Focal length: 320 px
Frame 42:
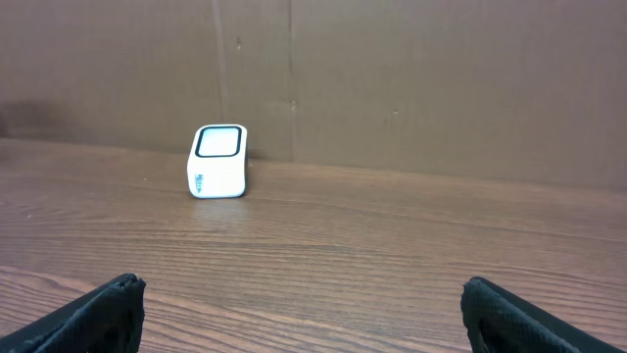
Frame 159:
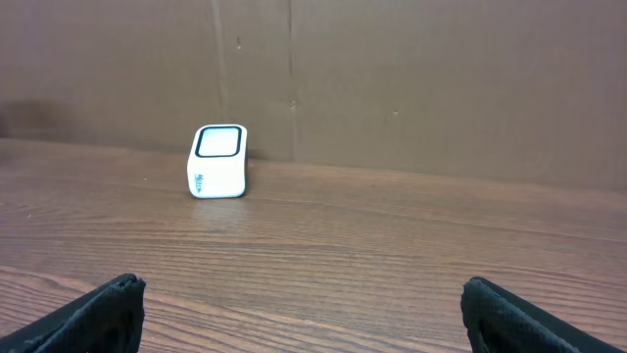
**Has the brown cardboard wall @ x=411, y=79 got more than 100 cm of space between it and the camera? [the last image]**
nope

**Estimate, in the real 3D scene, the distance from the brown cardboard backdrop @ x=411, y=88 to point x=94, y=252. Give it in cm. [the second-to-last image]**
approx. 53.3 cm

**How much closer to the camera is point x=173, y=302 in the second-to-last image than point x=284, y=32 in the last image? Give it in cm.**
23.6 cm

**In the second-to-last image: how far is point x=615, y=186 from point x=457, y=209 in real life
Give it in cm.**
approx. 30.9 cm

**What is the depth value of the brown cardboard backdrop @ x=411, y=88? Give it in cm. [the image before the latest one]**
approx. 55.1 cm

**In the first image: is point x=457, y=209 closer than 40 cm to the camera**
nope

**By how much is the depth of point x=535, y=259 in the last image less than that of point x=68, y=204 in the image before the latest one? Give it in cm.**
10.9 cm

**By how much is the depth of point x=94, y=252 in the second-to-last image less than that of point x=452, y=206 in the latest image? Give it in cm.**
10.8 cm

